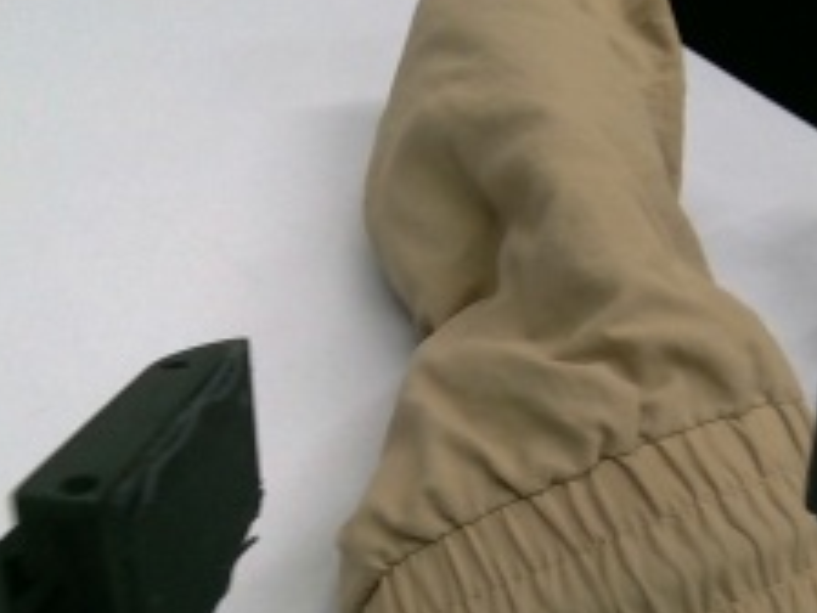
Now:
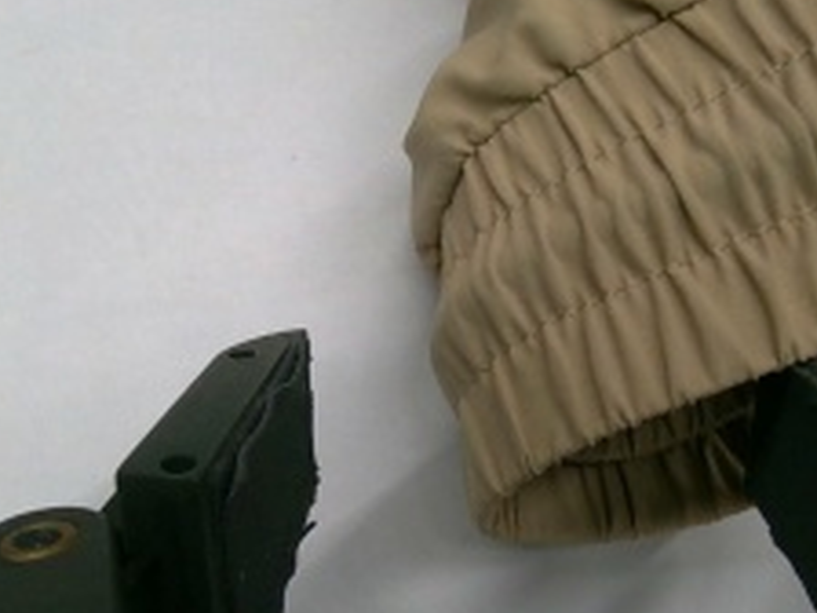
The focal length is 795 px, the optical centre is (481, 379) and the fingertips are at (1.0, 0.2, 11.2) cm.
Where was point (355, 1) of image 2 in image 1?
[305, 365]
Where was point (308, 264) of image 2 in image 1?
out of view
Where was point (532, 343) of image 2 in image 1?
out of view
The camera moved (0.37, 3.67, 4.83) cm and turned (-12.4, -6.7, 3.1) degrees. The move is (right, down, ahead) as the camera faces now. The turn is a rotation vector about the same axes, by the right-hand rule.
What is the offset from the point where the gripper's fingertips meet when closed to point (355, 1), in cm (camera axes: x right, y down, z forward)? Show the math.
Match in image 1: (305, 365)
Lens distortion: small
Without the rotation = (305, 365) rotated by (12.4, 6.7, -3.1) degrees = (392, 199)
Parallax in y = 199 − 1 = 198 px
Pixels from centre = 199 − 379 = -180 px
Depth = (focal length × move down − pixels from centre × move ahead) ÷ parallax = (795 × 3.67 − (-180) × 4.83) ÷ 198 = (2917.65 − (-869.4)) ÷ 198 = 3787.05 ÷ 198 = 19.1 cm
Right of the camera = (x − centre x) × depth ÷ focal length = (355 − 481) × 19.1 ÷ 795 = -3.0 cm
Down from the camera = (y − centre y) × depth ÷ focal length = (1 − 379) × 19.1 ÷ 795 = -9.1 cm
From the fingertips = (right, down, depth) − fingertips = (-3.0, -9.1, 19.1) − (1.0, 0.2, 11.2) = (-4.0, -9.3, 7.9) cm
If I closed now, would that point be between the fingertips? no
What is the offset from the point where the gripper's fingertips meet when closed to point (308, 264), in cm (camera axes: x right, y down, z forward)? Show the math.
Match in image 1: out of view, so can't triangulate
Depth by eye ≈ 14.3 cm
Right of the camera = (x − centre x) × depth ÷ focal length = (308 − 481) × 14.3 ÷ 795 = -3.1 cm
Down from the camera = (y − centre y) × depth ÷ focal length = (264 − 379) × 14.3 ÷ 795 = -2.1 cm
From the fingertips = (right, down, depth) − fingertips = (-3.1, -2.1, 14.3) − (1.0, 0.2, 11.2) = (-4.1, -2.3, 3.1) cm
If I closed now, would that point be between the fingertips? no
